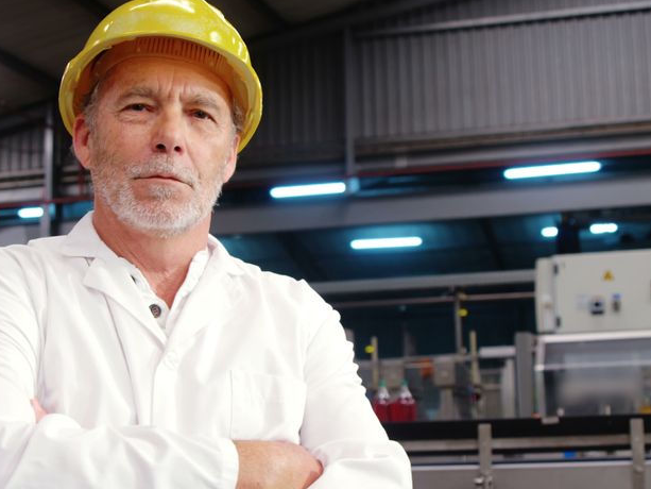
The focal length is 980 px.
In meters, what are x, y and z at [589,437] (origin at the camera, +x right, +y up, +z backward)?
(0.99, -0.73, -3.67)

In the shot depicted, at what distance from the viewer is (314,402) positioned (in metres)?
1.28

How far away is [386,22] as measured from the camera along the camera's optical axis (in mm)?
9933

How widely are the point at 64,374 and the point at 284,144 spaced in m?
8.85

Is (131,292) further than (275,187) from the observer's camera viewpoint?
No

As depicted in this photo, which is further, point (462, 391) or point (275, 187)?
point (275, 187)

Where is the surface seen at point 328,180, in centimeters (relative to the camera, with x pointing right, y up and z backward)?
(3, 62, -948)

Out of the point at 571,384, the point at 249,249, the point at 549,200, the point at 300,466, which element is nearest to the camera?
the point at 300,466

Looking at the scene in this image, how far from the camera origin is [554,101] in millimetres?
9192

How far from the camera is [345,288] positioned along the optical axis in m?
9.01

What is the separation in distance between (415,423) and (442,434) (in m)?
0.11

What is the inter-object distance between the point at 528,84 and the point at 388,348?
625 cm

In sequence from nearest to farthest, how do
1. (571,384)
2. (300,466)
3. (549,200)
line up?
1. (300,466)
2. (571,384)
3. (549,200)

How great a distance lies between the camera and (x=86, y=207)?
33.0 feet

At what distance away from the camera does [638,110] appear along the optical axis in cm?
896

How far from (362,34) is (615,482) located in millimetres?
6959

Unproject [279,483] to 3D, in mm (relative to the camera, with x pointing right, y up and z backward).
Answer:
(-52, -270, -1106)

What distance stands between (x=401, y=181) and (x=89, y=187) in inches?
123

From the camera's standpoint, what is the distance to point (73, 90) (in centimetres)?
140

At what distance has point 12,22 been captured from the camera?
8.35 metres

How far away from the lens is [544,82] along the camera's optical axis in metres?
9.30

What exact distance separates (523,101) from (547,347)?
3.48m

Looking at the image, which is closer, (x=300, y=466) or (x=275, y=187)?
(x=300, y=466)
